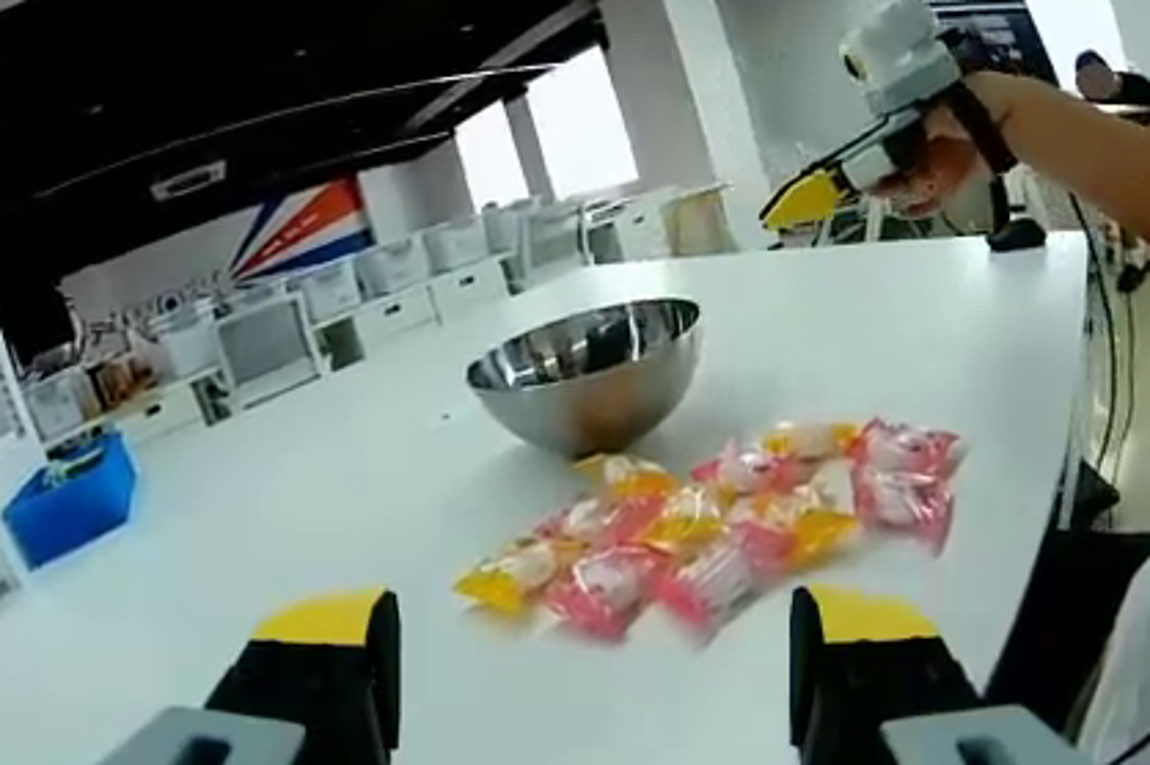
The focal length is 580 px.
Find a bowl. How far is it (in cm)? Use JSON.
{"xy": [590, 378], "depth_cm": 38.4}
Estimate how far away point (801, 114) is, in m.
4.686
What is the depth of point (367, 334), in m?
2.436
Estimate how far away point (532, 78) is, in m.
5.415
